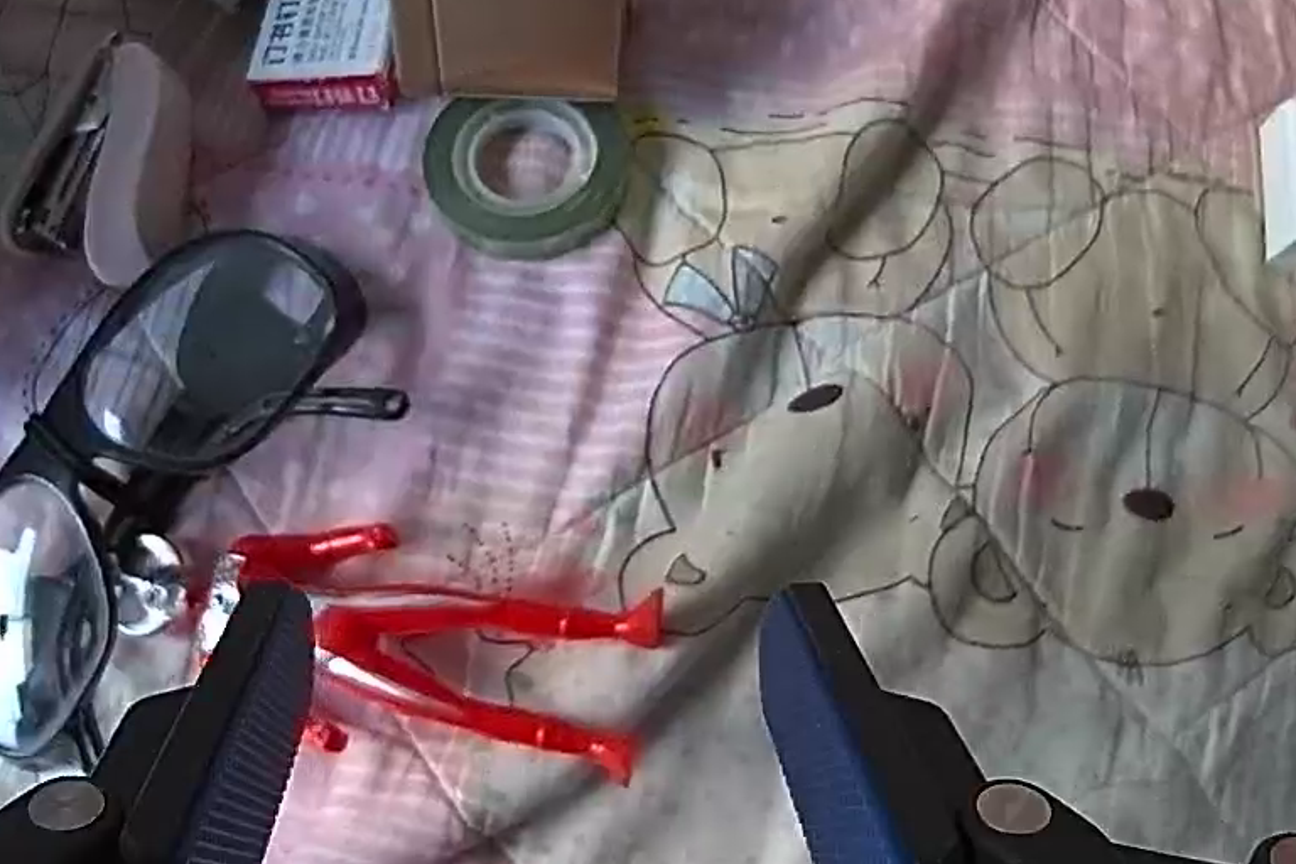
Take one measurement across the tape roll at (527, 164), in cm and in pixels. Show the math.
Real span ≈ 4.7 cm
Edge pixels: (424, 175), (623, 183)
Apparent span = sqrt((623 - 424)^2 + (183 - 175)^2) = 199 px
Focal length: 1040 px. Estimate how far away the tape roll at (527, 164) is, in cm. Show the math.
Depth = focal length * real span / apparent span = 1040 * 4.7 / 199 = 24.6 cm
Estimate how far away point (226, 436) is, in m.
0.229
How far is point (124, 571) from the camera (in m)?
0.222
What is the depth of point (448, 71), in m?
0.234
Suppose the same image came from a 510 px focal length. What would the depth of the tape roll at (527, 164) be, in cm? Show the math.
Depth = focal length * real span / apparent span = 510 * 4.7 / 199 = 12.0 cm
